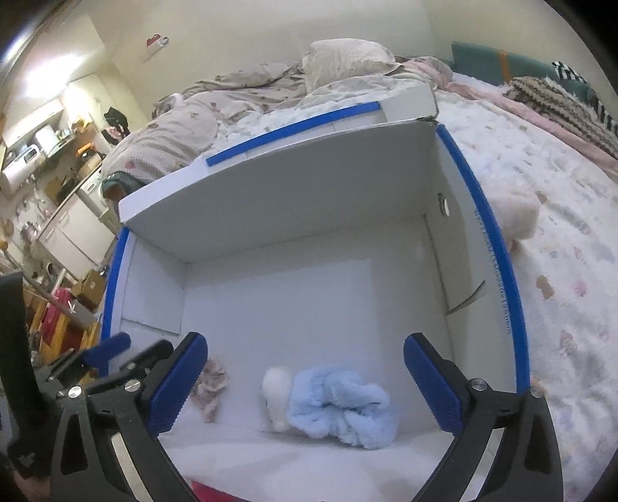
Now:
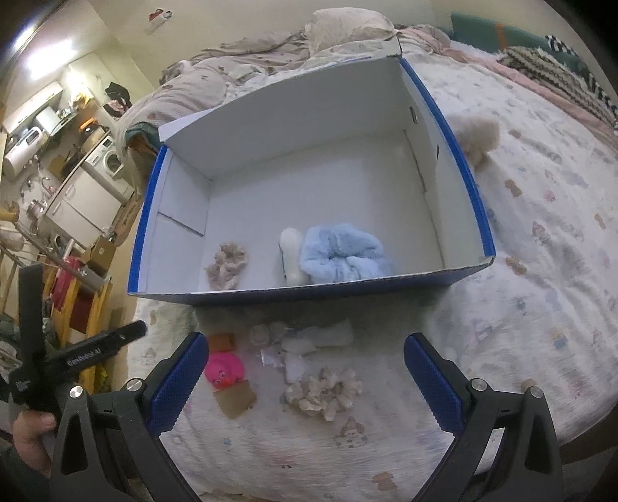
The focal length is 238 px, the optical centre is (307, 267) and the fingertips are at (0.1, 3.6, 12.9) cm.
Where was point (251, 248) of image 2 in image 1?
[233, 367]
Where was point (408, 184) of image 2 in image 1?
[426, 296]
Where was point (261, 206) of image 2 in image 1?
[243, 313]
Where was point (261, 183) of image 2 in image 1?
[244, 281]
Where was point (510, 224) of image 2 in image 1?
[536, 336]
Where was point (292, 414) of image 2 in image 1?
out of view
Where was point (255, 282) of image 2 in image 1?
[238, 406]
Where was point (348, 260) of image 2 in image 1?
[346, 416]
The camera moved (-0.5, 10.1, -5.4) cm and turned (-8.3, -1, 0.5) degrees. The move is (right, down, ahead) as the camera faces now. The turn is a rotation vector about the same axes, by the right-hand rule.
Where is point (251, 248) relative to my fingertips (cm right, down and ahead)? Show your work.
Same point in image 1: (233, 367)
Lens distortion: too large to triangulate
Depth by eye ≈ 30.7 cm
Right of the camera = (x - centre x) · depth / focal length = (251 - 307) · 30.7 / 238 = -7.2 cm
Down from the camera = (y - centre y) · depth / focal length = (248 - 267) · 30.7 / 238 = -2.5 cm
Offset = (right, down, depth) - fingertips = (-7.2, -2.5, 30.7) - (0.1, 3.6, 12.9) = (-7.3, -6.1, 17.8) cm
Between the fingers? no
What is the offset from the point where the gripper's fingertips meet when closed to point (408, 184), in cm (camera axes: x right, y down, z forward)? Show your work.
Same point in image 1: (426, 296)
Lens distortion: too large to triangulate
Depth by eye ≈ 25.3 cm
Right of the camera ≈ 12.1 cm
Down from the camera ≈ -9.9 cm
Offset = (right, down, depth) - fingertips = (12.1, -9.9, 25.3) - (0.1, 3.6, 12.9) = (12.0, -13.5, 12.4) cm
Between the fingers? no
